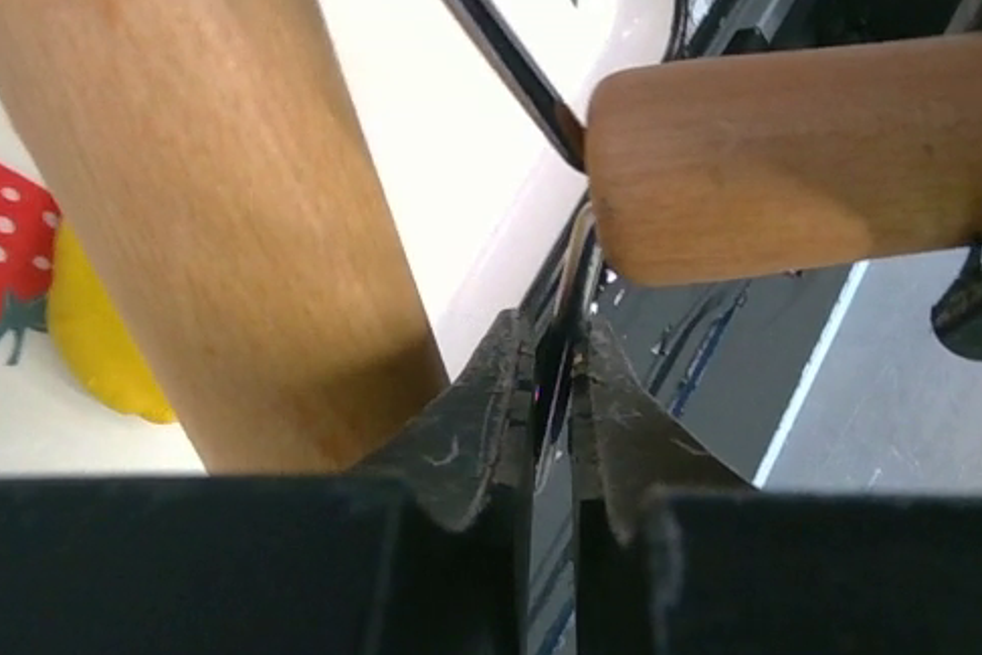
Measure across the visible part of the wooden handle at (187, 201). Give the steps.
Real span ≈ 3.6 cm
Edge pixels: (86, 246), (358, 127)
Span in pixels = sqrt((358 - 86)^2 + (246 - 127)^2) = 297 px
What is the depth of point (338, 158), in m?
0.112
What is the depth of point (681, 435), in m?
0.092
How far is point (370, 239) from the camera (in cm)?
11.8
